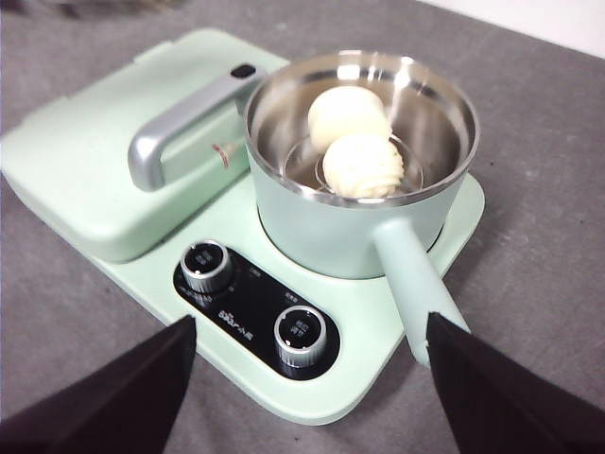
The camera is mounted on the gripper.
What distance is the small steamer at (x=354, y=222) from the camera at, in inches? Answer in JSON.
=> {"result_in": 10.0}
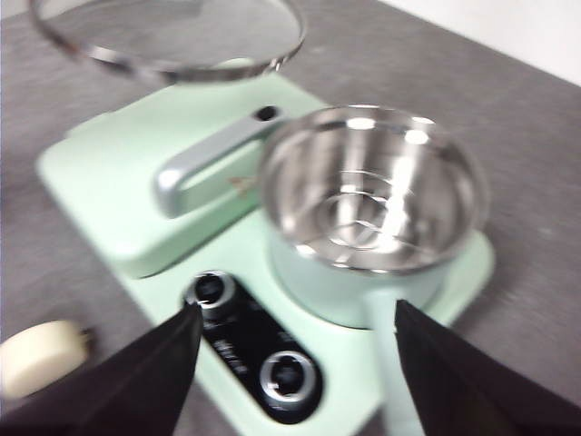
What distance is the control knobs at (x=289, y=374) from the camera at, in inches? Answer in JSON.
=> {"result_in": 10.5}
